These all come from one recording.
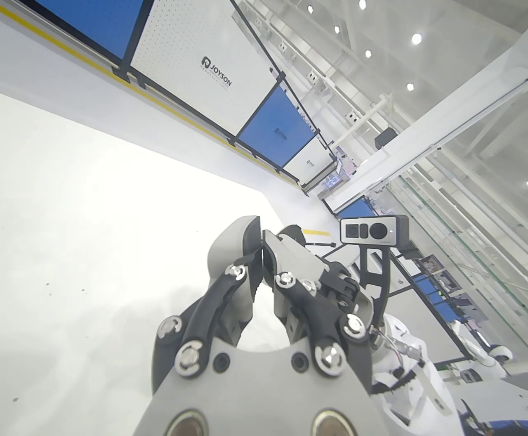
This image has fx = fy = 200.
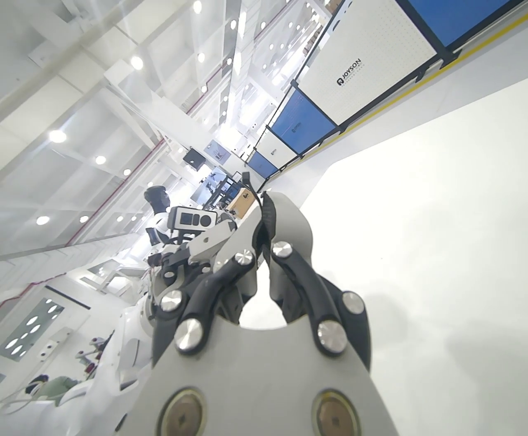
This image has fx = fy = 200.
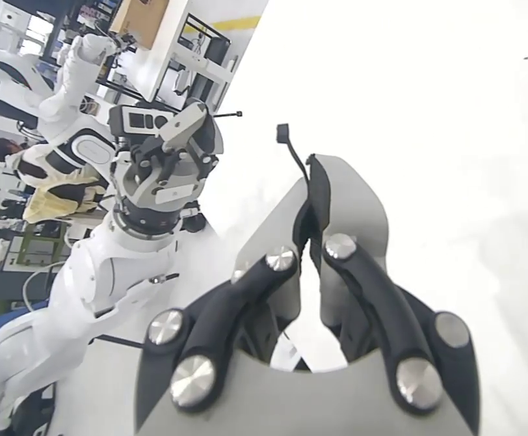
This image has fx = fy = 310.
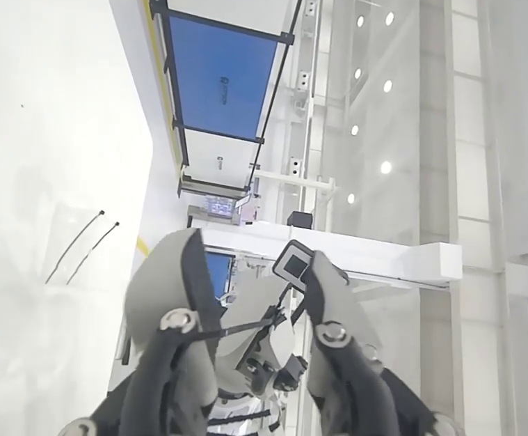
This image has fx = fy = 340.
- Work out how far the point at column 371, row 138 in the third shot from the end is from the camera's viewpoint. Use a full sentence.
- Seen from the camera, the point at column 371, row 138 in the third shot from the end lies at a depth of 2.01 m.
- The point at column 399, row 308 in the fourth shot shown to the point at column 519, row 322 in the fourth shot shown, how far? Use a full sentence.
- The 3D distance between the point at column 399, row 308 in the fourth shot shown and the point at column 519, row 322 in the fourth shot shown comes to 1.25 m.
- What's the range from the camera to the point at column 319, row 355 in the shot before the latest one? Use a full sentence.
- The point at column 319, row 355 in the shot before the latest one is at a depth of 0.33 m.
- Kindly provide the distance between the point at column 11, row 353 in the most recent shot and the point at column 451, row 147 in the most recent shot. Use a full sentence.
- Going straight from the point at column 11, row 353 in the most recent shot to the point at column 451, row 147 in the most recent shot covers 3.73 m.
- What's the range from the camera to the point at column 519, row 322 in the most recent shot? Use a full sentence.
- Along the camera's viewing axis, the point at column 519, row 322 in the most recent shot is 2.63 m out.
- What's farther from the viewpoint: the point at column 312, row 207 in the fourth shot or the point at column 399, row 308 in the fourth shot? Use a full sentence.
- Given the point at column 312, row 207 in the fourth shot and the point at column 399, row 308 in the fourth shot, the farther one from the lens is the point at column 312, row 207 in the fourth shot.
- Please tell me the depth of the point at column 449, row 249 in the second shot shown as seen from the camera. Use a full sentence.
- The point at column 449, row 249 in the second shot shown lies at roughly 0.21 m from the camera.
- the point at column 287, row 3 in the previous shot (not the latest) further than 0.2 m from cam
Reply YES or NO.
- YES
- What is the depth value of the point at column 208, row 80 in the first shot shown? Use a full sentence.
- Looking through the camera, the point at column 208, row 80 in the first shot shown is about 1.64 m away.
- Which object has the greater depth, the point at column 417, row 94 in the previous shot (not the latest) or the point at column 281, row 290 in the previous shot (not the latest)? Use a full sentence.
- In terms of distance to the camera, between the point at column 417, row 94 in the previous shot (not the latest) and the point at column 281, row 290 in the previous shot (not the latest) the larger belongs to the point at column 417, row 94 in the previous shot (not the latest).
